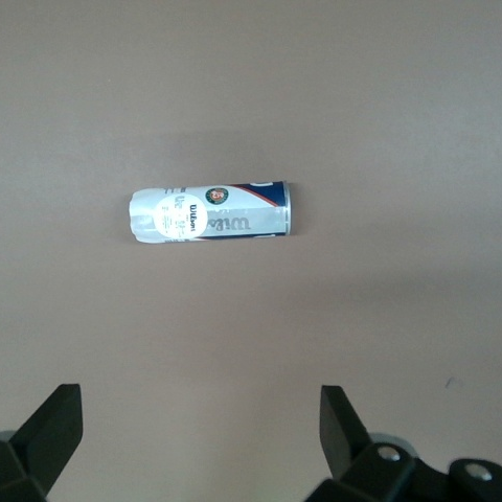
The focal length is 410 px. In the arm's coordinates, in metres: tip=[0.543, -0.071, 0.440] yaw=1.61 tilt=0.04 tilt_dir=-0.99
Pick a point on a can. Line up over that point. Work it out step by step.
Can: at (250, 209)
Where the gripper would land: (231, 264)
Error right in the image ≈ 0.027 m
Error up in the image ≈ 0.080 m
Image right, in the arm's axes = (cos(yaw), sin(yaw)) = (cos(1.61), sin(1.61)) = (-0.039, 0.999)
Image up, in the arm's axes = (-sin(yaw), cos(yaw)) = (-0.999, -0.039)
Move = error right * image right + error up * image up = 0.027 * (-0.039, 0.999) + 0.080 * (-0.999, -0.039) = (-0.081, 0.024) m
New position = tip + move = (0.543, -0.071) + (-0.081, 0.024) = (0.462, -0.047) m
Distance to move = sqrt((-0.081)^2 + 0.024^2) = 0.084 m
Already lined up (within 0.02 m)? 0.084 >= 0.02, so no
